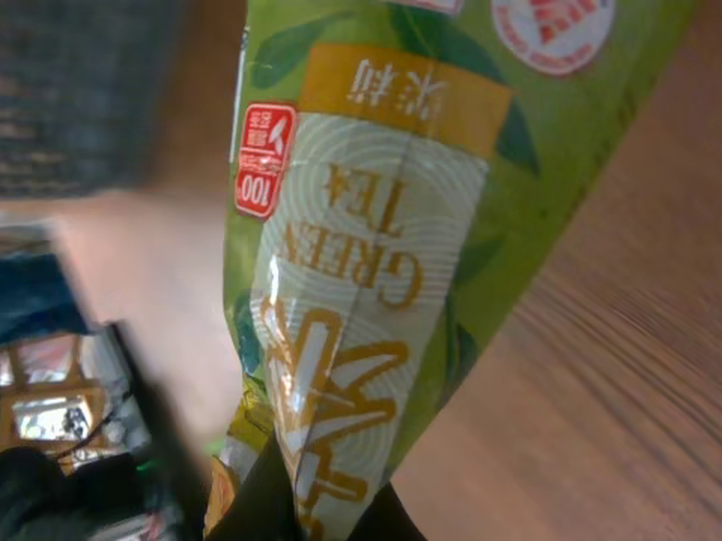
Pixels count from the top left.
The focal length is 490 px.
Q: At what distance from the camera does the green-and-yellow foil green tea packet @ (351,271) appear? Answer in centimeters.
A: About 6.7 cm.
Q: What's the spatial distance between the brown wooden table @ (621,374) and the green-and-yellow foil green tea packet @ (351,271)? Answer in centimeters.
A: About 19.4 cm.
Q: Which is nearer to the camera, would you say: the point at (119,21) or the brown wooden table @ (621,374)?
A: The brown wooden table @ (621,374).
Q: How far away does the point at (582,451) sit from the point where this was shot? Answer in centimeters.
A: About 22.8 cm.
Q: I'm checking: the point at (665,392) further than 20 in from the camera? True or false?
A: False.
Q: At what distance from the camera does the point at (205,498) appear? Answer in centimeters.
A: About 43.2 cm.
